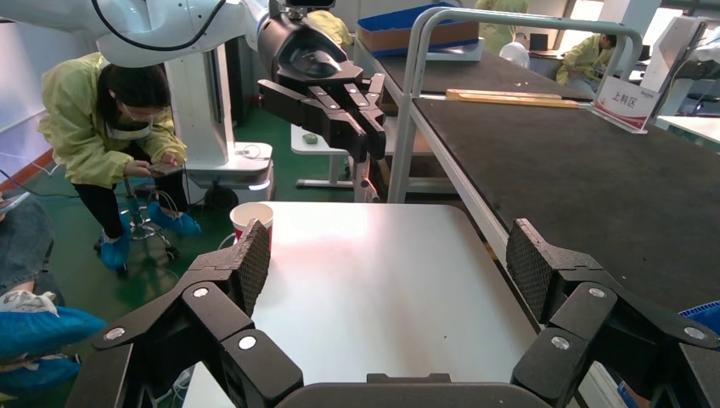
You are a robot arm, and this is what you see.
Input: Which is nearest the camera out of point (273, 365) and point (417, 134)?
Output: Of point (273, 365) and point (417, 134), the shallower in depth is point (273, 365).
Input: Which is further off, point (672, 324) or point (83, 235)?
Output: Between point (83, 235) and point (672, 324), the one that lies farther from the camera is point (83, 235).
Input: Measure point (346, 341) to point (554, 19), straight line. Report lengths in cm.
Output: The distance separating point (346, 341) and point (554, 19) is roughly 103.7 cm.
